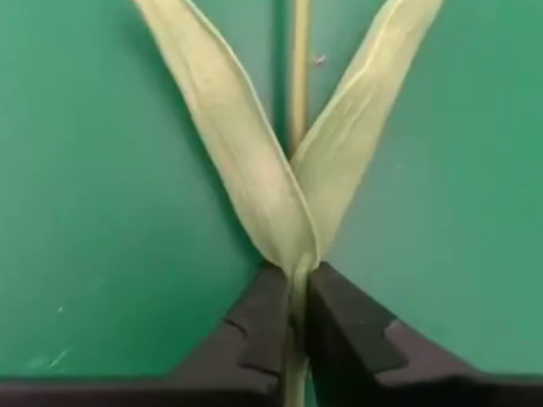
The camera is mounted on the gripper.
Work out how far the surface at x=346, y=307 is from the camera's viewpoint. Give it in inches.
3.1 inches
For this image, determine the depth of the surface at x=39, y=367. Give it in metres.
0.098 metres
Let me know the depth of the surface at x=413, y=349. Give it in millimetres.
64 millimetres
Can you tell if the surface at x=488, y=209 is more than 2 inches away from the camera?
yep
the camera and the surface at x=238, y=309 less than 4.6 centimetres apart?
nope
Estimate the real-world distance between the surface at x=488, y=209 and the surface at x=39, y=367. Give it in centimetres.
11.7 centimetres
